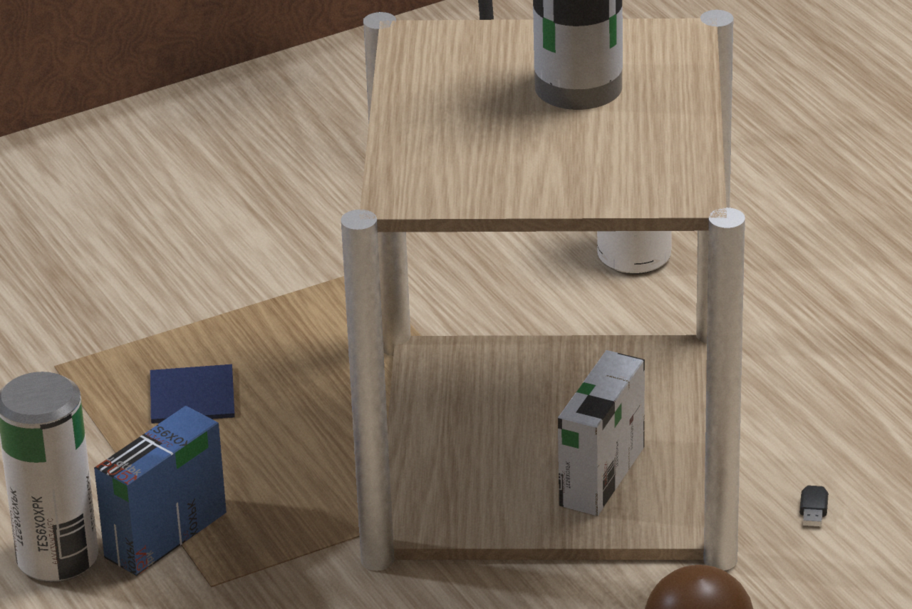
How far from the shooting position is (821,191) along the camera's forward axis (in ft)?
8.39

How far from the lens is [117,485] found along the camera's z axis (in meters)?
2.18

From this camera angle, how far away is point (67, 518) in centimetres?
218.4

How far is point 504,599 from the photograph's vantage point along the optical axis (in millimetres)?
2187

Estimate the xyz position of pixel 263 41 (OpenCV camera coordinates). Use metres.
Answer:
(-0.152, -0.208, 2.732)

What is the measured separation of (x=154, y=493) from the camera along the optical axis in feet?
7.21

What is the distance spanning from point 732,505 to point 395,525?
0.727 feet

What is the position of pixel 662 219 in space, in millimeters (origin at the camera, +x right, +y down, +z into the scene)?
(123, -51, 2062)

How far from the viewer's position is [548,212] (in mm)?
2070

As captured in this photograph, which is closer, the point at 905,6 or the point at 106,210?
the point at 106,210

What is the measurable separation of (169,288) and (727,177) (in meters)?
0.43

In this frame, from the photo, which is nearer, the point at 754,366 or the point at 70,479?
the point at 70,479

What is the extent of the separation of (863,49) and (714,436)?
0.66 meters

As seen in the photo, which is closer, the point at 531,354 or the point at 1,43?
the point at 531,354

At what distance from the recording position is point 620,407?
2.23m

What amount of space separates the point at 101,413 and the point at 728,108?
18.66 inches

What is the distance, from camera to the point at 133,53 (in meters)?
2.67
